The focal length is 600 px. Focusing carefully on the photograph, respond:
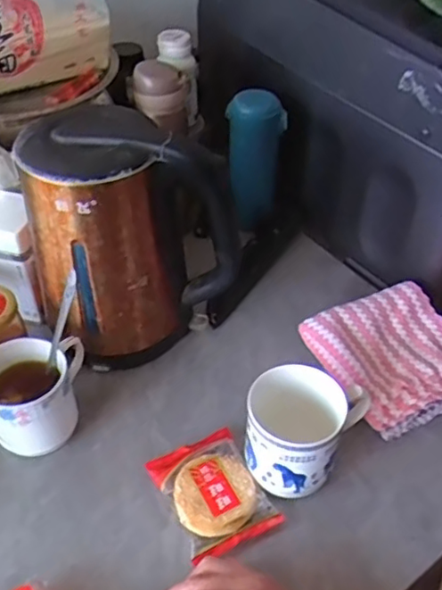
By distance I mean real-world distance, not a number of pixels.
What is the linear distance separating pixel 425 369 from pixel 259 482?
21.8 cm

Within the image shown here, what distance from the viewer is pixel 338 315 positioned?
2.189 feet

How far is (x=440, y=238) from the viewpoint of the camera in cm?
67.4

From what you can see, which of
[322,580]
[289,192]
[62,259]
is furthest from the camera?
[289,192]

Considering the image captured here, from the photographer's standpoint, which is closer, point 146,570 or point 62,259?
point 146,570

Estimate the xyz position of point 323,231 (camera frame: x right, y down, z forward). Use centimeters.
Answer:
(13.6, -8.3, 79.6)

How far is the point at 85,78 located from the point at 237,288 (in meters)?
0.291

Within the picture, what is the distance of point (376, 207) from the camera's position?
719 millimetres

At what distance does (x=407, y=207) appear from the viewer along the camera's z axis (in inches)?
26.90

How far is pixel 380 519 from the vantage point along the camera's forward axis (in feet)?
1.795

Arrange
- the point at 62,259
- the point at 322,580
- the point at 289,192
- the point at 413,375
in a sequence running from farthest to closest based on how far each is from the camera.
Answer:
1. the point at 289,192
2. the point at 413,375
3. the point at 62,259
4. the point at 322,580

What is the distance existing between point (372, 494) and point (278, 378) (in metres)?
0.144

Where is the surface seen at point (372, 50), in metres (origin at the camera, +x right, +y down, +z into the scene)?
(0.155, -0.250, 0.622)

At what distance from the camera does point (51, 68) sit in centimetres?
63.0

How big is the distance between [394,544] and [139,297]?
0.335 meters

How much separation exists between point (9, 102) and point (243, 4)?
32.4 cm

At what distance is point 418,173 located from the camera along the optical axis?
645mm

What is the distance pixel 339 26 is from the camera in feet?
2.111

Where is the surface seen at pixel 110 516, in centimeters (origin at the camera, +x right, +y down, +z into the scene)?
(-9.9, 20.0, 54.4)

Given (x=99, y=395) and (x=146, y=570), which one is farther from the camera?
(x=99, y=395)

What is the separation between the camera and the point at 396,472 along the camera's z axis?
57.8cm

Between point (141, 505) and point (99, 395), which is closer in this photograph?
point (141, 505)

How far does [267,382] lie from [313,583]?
17.6cm
